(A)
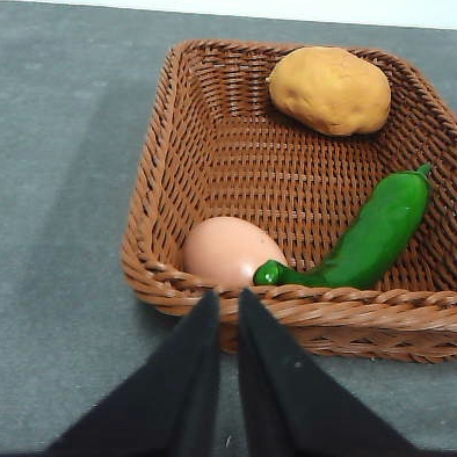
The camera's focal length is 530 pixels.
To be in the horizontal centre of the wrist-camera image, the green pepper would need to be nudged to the left.
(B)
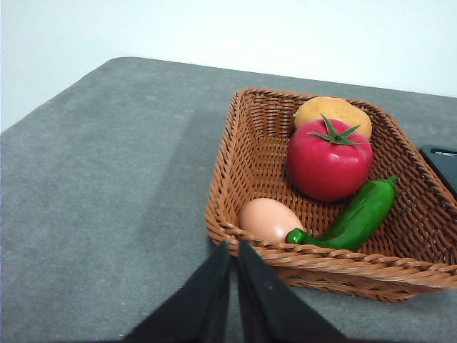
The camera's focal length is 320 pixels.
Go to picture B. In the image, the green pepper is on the right.
